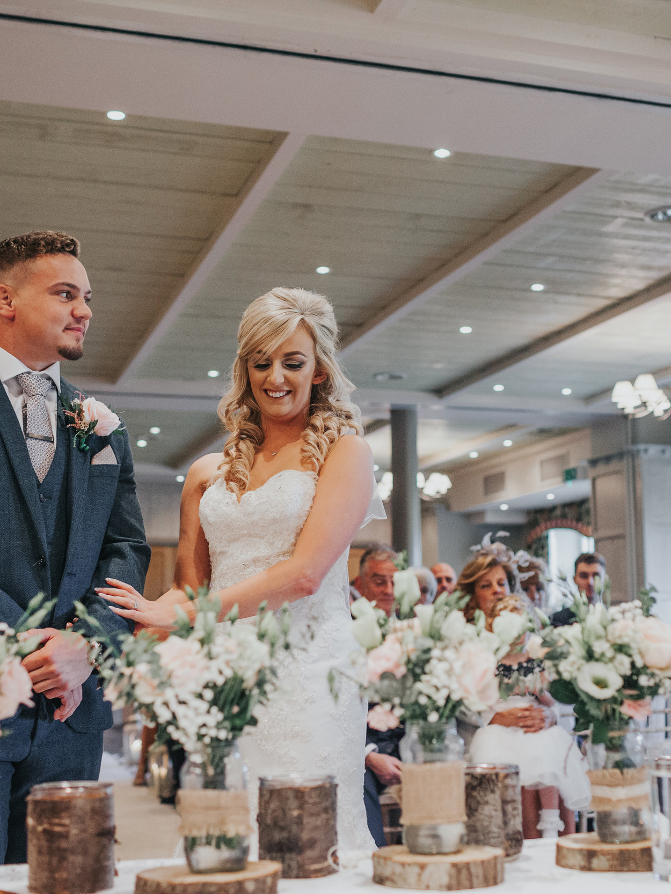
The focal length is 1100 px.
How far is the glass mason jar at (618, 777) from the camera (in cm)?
163.3
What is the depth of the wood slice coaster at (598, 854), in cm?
160.2
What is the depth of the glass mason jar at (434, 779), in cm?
153.5
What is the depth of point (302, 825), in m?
1.543
